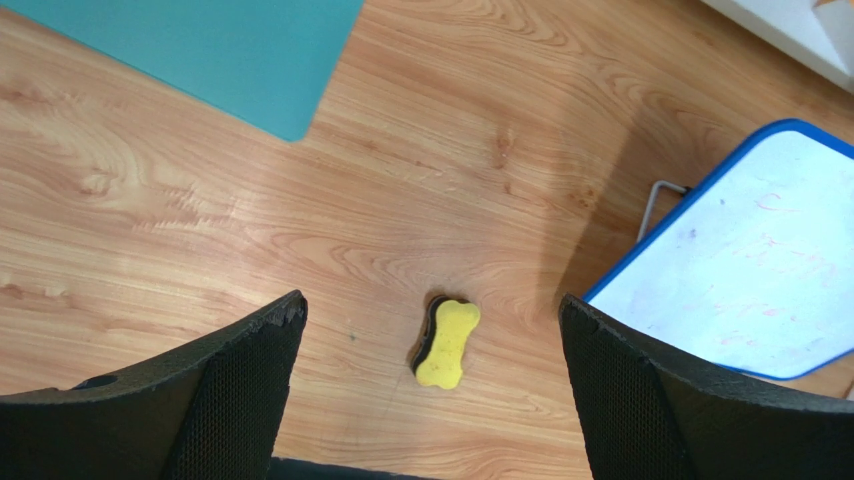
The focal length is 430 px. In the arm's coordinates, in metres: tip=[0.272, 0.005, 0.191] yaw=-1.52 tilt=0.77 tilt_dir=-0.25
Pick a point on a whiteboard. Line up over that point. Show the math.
Whiteboard: at (730, 285)
Spot straight below the gripper: (365, 235)
Gap right in the picture: about 0.267 m
Gap up in the picture: about -0.036 m
Picture right, in the arm's axes = (cos(yaw), sin(yaw)) = (cos(-1.52), sin(-1.52)) = (0.051, -0.999)
Picture up, in the arm's axes = (-sin(yaw), cos(yaw)) = (0.999, 0.051)
Move = gap right * picture right + gap up * picture up = 0.267 * (0.051, -0.999) + (-0.036) * (0.999, 0.051) = (-0.022, -0.269) m
Target = tip + move = (0.272, 0.005) + (-0.022, -0.269) = (0.250, -0.264) m
Length of the move = sqrt((-0.022)^2 + (-0.269)^2) = 0.270 m
Lined up before moving (within 0.02 m)? 0.270 >= 0.02, so no
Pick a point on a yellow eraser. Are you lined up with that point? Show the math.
Yellow eraser: at (452, 315)
Spot straight below the gripper: (365, 235)
Gap right in the picture: about 0.064 m
Gap up in the picture: about -0.062 m
Picture right, in the arm's axes = (cos(yaw), sin(yaw)) = (cos(-1.52), sin(-1.52)) = (0.051, -0.999)
Picture up, in the arm's axes = (-sin(yaw), cos(yaw)) = (0.999, 0.051)
Move = gap right * picture right + gap up * picture up = 0.064 * (0.051, -0.999) + (-0.062) * (0.999, 0.051) = (-0.059, -0.067) m
Target = tip + move = (0.272, 0.005) + (-0.059, -0.067) = (0.213, -0.062) m
Length of the move = sqrt((-0.059)^2 + (-0.067)^2) = 0.089 m
Lined up (within 0.02 m)? 0.089 >= 0.02, so no
